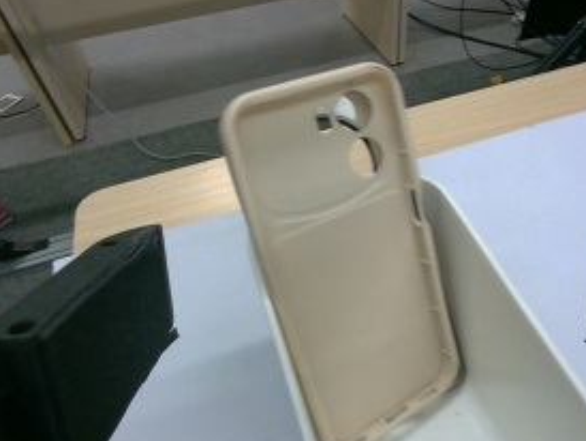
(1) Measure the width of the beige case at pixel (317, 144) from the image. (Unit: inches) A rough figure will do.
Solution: about 3 in
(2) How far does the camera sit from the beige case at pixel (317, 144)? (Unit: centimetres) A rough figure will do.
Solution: about 20 cm
